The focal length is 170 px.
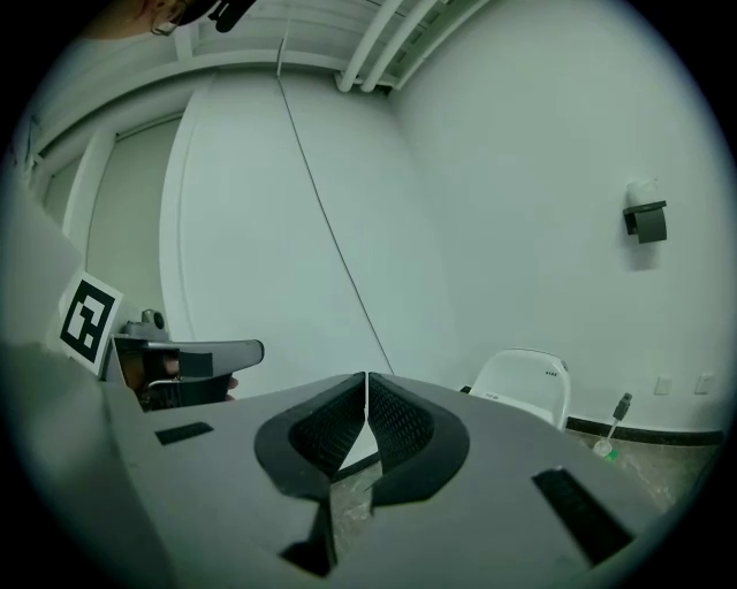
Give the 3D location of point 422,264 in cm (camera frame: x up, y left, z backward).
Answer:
(16.2, -32.1, -103.9)

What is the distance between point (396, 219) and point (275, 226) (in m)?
0.66

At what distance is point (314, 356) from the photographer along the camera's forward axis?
0.72 meters

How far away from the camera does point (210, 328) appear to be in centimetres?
53.9

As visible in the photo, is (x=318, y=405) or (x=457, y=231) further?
(x=457, y=231)

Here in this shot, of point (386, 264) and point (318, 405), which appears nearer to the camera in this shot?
point (318, 405)

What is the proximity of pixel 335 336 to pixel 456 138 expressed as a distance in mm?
1327

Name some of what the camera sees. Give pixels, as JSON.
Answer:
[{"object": "white toilet", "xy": [524, 385]}]

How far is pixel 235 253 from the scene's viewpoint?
1.982ft

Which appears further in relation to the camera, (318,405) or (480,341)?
(480,341)

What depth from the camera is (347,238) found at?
0.83 meters

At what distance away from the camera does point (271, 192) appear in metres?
0.68

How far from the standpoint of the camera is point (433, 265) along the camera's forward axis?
1.09 meters

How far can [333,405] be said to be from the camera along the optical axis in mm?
68

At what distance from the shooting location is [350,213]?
844 millimetres

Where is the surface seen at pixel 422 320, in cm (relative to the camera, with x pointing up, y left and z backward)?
(-18.2, -31.3, -100.8)

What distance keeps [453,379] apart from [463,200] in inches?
47.75

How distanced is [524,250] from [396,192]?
2.618 feet
